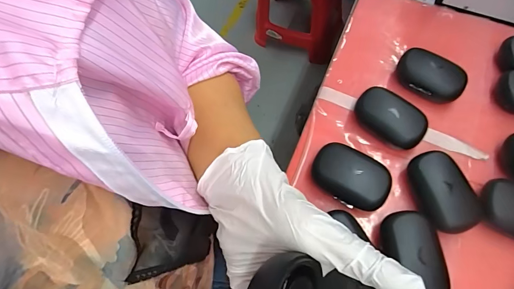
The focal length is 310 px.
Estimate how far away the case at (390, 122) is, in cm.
38.1
